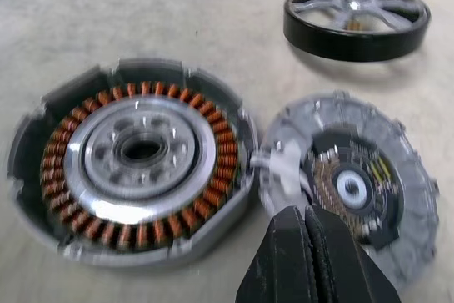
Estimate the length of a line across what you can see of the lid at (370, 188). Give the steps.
Physical span ≈ 8.1 cm
Opposite edges: (268, 129), (436, 226)
Span in pixels = √((436 − 268)² + (226 − 129)²) = 194 px
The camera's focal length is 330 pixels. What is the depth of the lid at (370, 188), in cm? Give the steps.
Depth = focal length × physical span ÷ span in pixels = 330 × 8.1 ÷ 194 = 13.8 cm
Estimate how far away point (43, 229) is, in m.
0.11
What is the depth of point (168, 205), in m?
0.12
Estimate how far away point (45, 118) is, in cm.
12.9
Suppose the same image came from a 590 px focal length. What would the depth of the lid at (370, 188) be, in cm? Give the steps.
Depth = focal length × physical span ÷ span in pixels = 590 × 8.1 ÷ 194 = 24.6 cm
